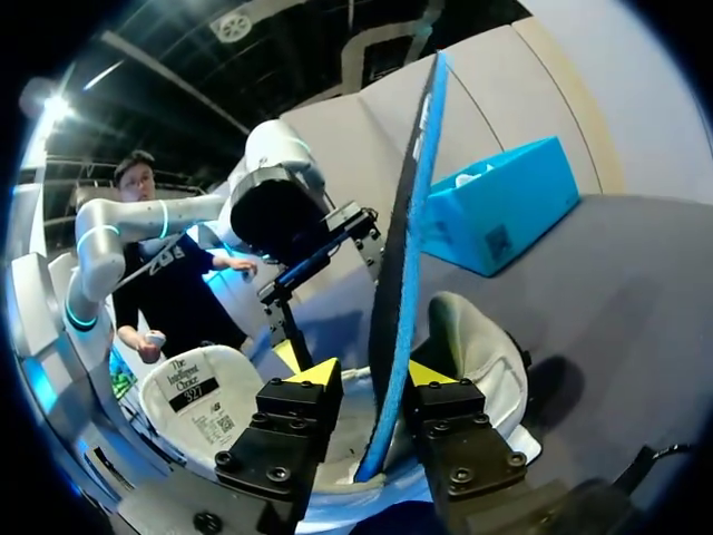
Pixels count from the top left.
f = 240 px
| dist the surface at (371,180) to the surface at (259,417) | 1.78 meters |
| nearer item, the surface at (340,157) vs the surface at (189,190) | the surface at (340,157) |
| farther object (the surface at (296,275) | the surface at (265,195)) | the surface at (296,275) |
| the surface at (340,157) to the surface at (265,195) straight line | 1.63 meters |
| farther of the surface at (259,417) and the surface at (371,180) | the surface at (371,180) |
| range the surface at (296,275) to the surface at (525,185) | 0.36 meters |
